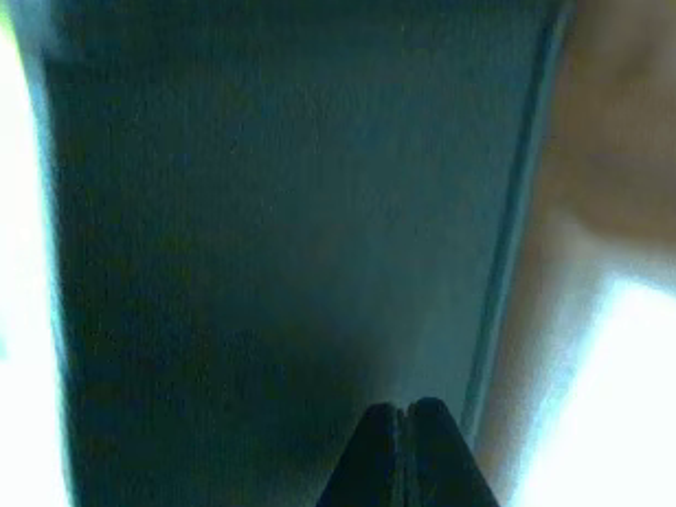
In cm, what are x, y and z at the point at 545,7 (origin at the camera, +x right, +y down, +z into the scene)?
(3.1, -3.6, 10.1)

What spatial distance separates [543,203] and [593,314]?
2.0 cm

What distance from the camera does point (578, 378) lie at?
11.8cm

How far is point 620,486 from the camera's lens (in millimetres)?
120

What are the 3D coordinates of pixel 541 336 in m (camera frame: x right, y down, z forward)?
(0.035, 0.014, 0.121)

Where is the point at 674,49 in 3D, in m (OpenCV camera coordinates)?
(0.046, -0.028, 0.092)

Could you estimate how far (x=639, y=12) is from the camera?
0.306 feet

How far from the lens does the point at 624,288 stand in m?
0.11

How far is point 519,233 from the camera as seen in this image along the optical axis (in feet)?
0.38

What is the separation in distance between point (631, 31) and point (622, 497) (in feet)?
0.25

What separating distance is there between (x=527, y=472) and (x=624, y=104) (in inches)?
2.78

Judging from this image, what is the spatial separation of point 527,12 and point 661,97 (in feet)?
0.07

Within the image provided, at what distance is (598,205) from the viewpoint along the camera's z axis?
0.11 m

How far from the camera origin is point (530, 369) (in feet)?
0.41

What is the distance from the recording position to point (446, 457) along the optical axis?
0.08 meters

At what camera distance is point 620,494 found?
0.12 m
